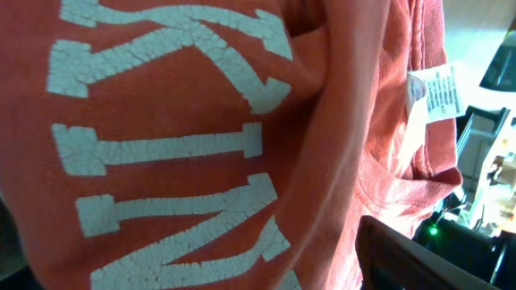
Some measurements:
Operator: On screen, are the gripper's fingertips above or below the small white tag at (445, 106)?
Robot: below
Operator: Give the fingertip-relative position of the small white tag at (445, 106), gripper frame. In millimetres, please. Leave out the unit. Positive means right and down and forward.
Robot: +105, -19, +65
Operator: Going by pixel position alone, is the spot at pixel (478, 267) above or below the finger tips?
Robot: below
